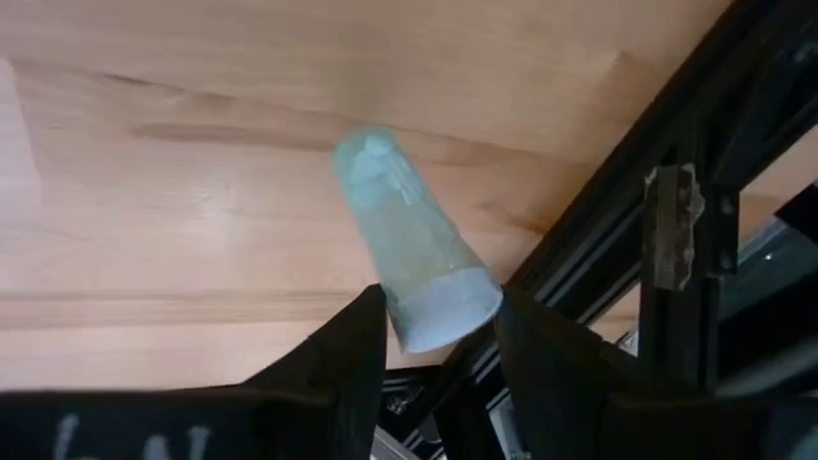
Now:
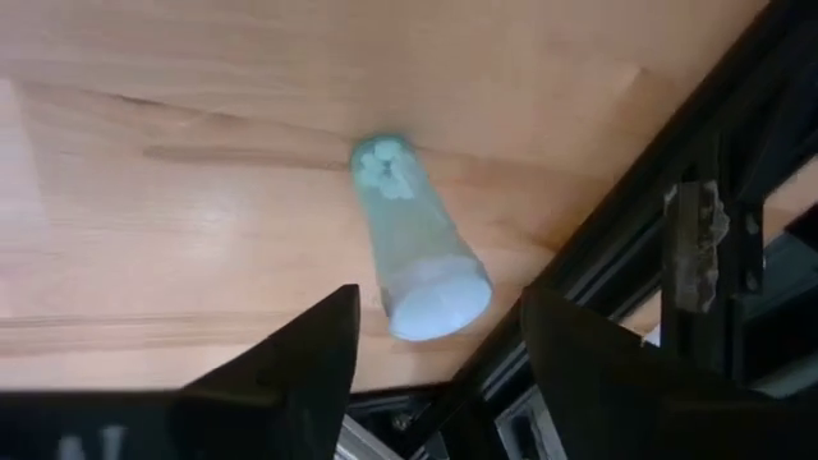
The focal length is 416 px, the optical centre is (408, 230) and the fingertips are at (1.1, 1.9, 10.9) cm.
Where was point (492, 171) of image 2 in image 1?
[477, 153]
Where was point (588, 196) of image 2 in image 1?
[573, 179]
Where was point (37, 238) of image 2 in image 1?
[35, 214]
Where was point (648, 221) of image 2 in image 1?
[631, 204]
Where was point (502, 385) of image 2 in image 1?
[491, 370]
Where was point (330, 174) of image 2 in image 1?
[319, 155]
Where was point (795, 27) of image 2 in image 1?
[766, 14]
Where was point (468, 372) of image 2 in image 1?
[458, 356]
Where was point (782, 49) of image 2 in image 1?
[755, 35]
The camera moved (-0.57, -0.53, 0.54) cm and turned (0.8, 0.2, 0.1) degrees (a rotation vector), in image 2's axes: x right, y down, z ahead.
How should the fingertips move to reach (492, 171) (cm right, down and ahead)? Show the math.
In image 1: (477, 153)
Lens distortion: small
With the camera's turn undone = (477, 153) rotated by (-0.8, -0.2, -0.1) degrees = (475, 159)
Parallax in x = 475 − 492 = -17 px
Pixels from centre = 475 − 408 = 67 px
Depth = (focal length × move right − pixels from centre × move ahead) ÷ parallax = (416 × (-0.57) − 67 × 0.54) ÷ (-17) = (-237.12 − 36.18) ÷ (-17) = -273.3 ÷ (-17) = 16.1 cm
Right of the camera = (x − centre x) × depth ÷ focal length = (492 − 408) × 16.1 ÷ 416 = 3.3 cm
Down from the camera = (y − centre y) × depth ÷ focal length = (171 − 230) × 16.1 ÷ 416 = -2.3 cm
Offset = (right, down, depth) − fingertips = (3.3, -2.3, 16.1) − (1.1, 1.9, 10.9) = (2.2, -4.2, 5.2) cm
Between the fingers? no
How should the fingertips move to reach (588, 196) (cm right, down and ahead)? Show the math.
In image 1: (573, 179)
Lens distortion: small
With the camera's turn undone = (573, 179) rotated by (-0.8, -0.2, -0.1) degrees = (571, 185)
Parallax in x = 571 − 588 = -17 px
Pixels from centre = 571 − 408 = 163 px
Depth = (focal length × move right − pixels from centre × move ahead) ÷ parallax = (416 × (-0.57) − 163 × 0.54) ÷ (-17) = (-237.12 − 88.02) ÷ (-17) = -325.14 ÷ (-17) = 19.1 cm
Right of the camera = (x − centre x) × depth ÷ focal length = (588 − 408) × 19.1 ÷ 416 = 8.3 cm
Down from the camera = (y − centre y) × depth ÷ focal length = (196 − 230) × 19.1 ÷ 416 = -1.6 cm
Offset = (right, down, depth) − fingertips = (8.3, -1.6, 19.1) − (1.1, 1.9, 10.9) = (7.2, -3.5, 8.2) cm
Between the fingers? no
